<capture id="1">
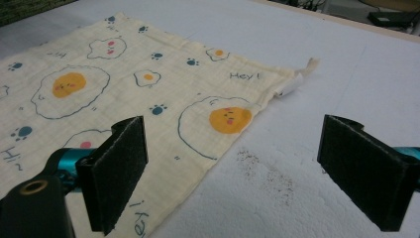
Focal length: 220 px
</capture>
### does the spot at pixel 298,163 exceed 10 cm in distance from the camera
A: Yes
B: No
A: Yes

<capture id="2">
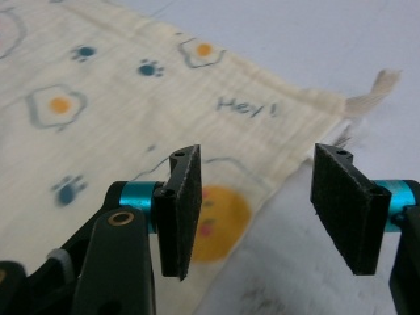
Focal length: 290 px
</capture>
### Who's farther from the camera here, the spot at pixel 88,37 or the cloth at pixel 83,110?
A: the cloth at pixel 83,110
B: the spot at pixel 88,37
B: the spot at pixel 88,37

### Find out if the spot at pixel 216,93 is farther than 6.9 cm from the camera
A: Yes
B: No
A: Yes

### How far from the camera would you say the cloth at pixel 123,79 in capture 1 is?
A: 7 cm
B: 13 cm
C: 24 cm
C: 24 cm

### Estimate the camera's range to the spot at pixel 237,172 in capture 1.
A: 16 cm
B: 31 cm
A: 16 cm

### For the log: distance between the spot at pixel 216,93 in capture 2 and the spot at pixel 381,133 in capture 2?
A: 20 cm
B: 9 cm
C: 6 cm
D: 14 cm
B: 9 cm

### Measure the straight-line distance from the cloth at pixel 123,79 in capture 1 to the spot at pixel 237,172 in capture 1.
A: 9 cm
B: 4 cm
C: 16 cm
C: 16 cm

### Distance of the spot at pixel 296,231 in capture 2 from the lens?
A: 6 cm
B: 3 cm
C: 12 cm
C: 12 cm

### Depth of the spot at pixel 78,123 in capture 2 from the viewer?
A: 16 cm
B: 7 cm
A: 16 cm

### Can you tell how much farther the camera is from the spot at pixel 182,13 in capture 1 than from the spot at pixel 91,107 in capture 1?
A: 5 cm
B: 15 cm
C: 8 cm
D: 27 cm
B: 15 cm

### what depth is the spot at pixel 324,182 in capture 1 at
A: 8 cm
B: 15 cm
B: 15 cm

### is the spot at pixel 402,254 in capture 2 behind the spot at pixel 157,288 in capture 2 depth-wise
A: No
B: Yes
A: No

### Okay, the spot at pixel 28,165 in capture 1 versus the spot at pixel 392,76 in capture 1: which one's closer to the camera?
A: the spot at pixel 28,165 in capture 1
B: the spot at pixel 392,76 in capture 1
A: the spot at pixel 28,165 in capture 1

